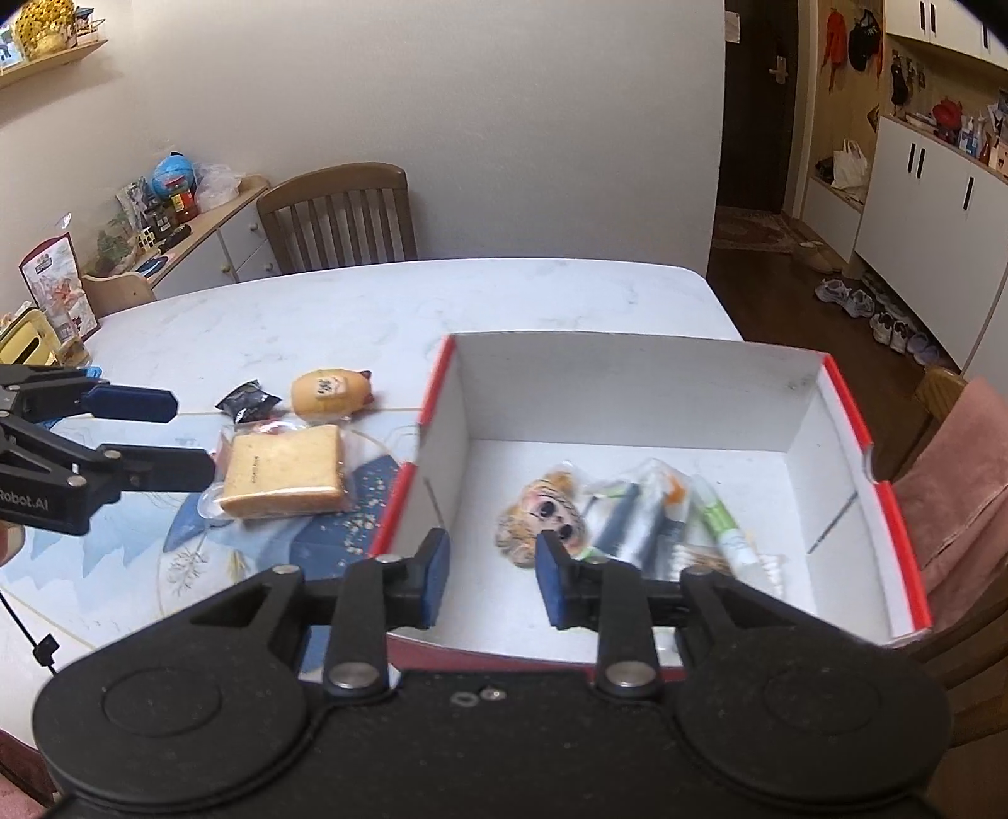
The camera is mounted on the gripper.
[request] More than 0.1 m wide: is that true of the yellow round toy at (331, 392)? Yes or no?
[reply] no
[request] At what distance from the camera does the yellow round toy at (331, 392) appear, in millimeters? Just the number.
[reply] 379
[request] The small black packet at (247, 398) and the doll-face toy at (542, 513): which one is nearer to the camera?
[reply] doll-face toy
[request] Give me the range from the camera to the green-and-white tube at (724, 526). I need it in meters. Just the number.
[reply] 0.258
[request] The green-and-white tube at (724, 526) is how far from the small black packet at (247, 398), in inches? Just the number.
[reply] 16.6
